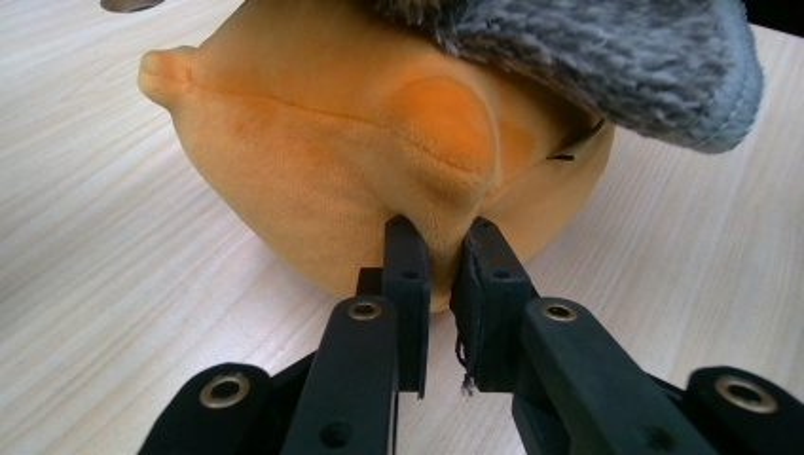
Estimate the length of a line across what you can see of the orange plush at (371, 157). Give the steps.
Actual size ≈ 12.6 cm
Opposite edges: (149, 54), (548, 240)
Apparent size = √((548 − 149)² + (240 − 54)²) = 440 px
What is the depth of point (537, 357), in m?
0.063
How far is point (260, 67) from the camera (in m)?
0.098
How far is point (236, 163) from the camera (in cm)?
10.3
